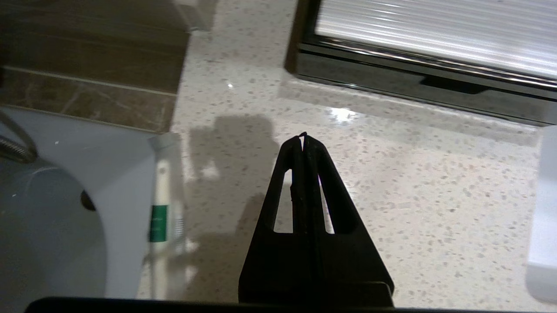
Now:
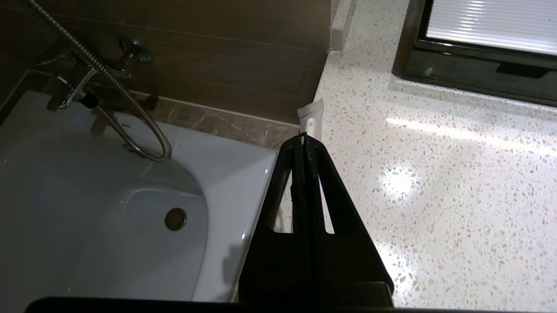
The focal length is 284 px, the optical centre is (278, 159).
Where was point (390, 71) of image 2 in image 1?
[282, 65]
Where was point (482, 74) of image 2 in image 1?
[402, 84]
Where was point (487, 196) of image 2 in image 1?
[399, 249]
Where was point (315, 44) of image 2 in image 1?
[165, 22]
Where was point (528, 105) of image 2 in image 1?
[459, 114]
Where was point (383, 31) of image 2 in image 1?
out of view
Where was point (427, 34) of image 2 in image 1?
[319, 30]
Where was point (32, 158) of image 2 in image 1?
out of view
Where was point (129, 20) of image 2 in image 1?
out of view
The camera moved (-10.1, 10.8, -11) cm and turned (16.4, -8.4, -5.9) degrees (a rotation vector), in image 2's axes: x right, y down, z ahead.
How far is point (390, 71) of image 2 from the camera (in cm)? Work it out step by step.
Match in image 1: (282, 65)
Lens distortion: small
Corrected for the turn = (282, 65) rotated by (-16.4, 8.4, 5.9) degrees = (328, 152)
Shift in y = 152 - 71 = 81 px
Pixels from centre = 152 - 159 = -7 px
Depth = (focal length * move down - pixels from centre * move ahead) / shift = (284 * 10.8 - (-7) * (-11)) / 81 = (3067.2 - 77) / 81 = 2990.2 / 81 = 36.9 cm
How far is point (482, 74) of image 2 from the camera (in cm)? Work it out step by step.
Match in image 1: (402, 84)
Lens distortion: small
Corrected for the turn = (402, 84) rotated by (-16.4, 8.4, 5.9) degrees = (454, 180)
Shift in y = 180 - 74 = 106 px
Pixels from centre = 180 - 159 = 21 px
Depth = (focal length * move down - pixels from centre * move ahead) / shift = (284 * 10.8 - 21 * (-11)) / 106 = (3067.2 - (-231)) / 106 = 3298.2 / 106 = 31.1 cm
